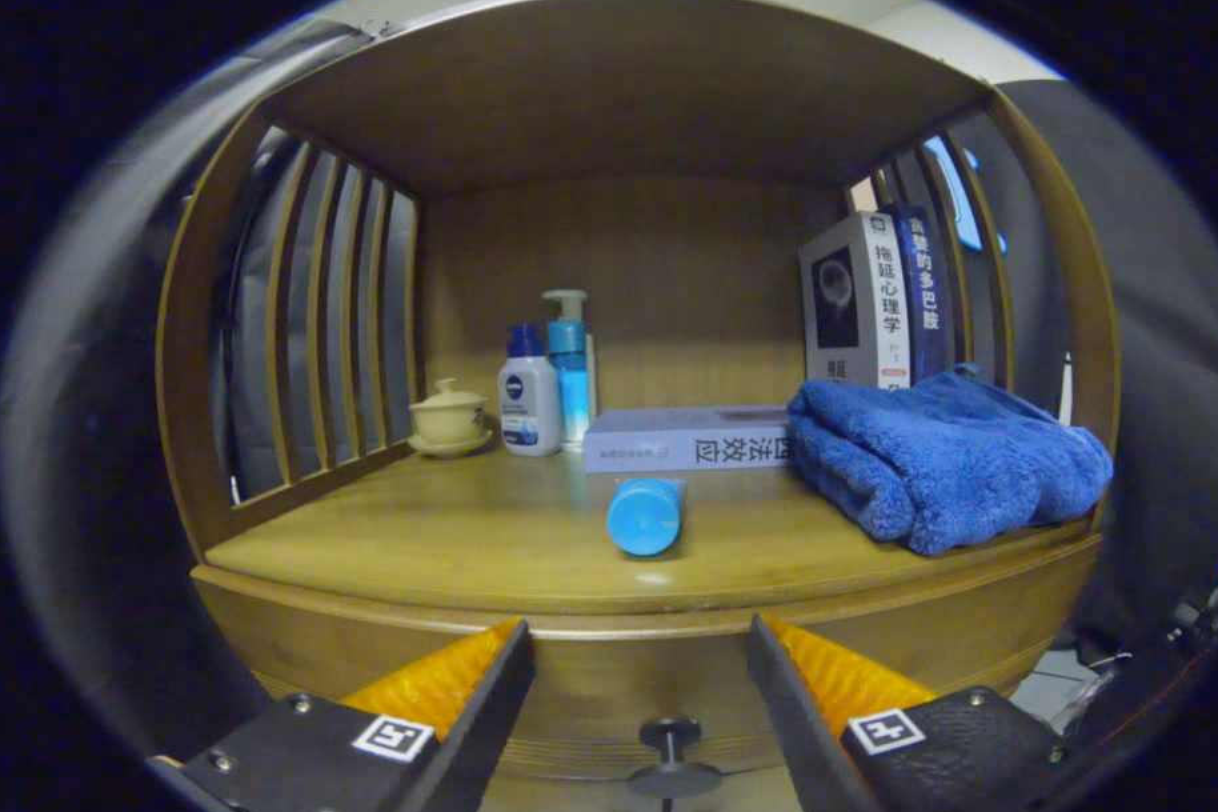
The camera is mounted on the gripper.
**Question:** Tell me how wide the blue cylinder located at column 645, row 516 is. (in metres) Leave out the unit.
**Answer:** 0.031

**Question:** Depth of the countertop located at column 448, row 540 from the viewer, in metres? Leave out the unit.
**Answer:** 0.207

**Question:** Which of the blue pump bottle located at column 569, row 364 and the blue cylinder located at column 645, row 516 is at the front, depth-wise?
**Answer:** blue cylinder

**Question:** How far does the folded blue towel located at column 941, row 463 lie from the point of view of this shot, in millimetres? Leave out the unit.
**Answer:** 154

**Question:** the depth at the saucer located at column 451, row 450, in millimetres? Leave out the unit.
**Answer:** 392

